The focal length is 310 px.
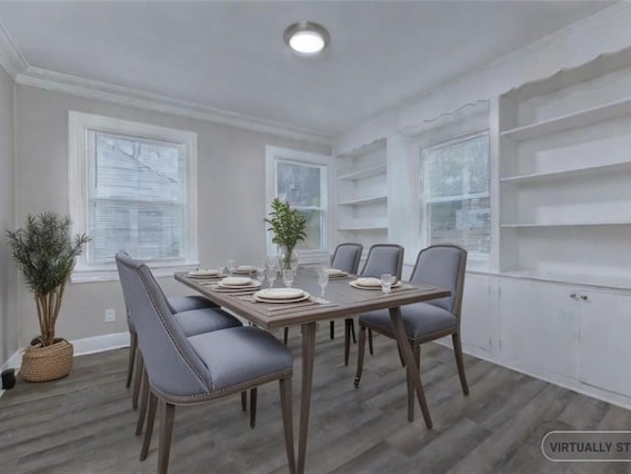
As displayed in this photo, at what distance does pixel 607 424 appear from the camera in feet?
5.64

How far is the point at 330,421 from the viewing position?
183cm

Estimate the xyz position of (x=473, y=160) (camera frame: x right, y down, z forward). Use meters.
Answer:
(1.62, -0.78, 3.15)

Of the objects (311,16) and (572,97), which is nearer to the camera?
(311,16)

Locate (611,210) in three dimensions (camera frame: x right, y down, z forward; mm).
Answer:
(2146, -188, 2197)

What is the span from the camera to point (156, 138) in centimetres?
330

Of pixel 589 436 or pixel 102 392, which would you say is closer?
pixel 589 436

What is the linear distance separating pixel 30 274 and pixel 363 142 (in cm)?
350

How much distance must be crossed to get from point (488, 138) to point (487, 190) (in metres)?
0.51

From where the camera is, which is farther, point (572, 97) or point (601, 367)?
point (572, 97)

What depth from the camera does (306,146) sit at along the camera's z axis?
4320 mm

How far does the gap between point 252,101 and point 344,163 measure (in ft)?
5.78

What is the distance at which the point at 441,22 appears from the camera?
2.05 meters

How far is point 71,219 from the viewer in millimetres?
2877

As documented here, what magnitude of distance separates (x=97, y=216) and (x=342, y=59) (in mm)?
2642

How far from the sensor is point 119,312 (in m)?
3.08

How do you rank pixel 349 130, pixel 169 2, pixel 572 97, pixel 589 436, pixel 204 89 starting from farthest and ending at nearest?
pixel 349 130 → pixel 204 89 → pixel 572 97 → pixel 169 2 → pixel 589 436

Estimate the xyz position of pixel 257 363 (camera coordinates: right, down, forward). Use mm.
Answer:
(-252, 550, 1373)

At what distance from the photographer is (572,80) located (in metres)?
2.33

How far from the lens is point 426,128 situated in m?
3.46

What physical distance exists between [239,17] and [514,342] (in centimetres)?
306

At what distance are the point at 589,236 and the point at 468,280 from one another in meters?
0.93

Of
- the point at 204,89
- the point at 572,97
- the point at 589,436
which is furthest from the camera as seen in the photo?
the point at 204,89
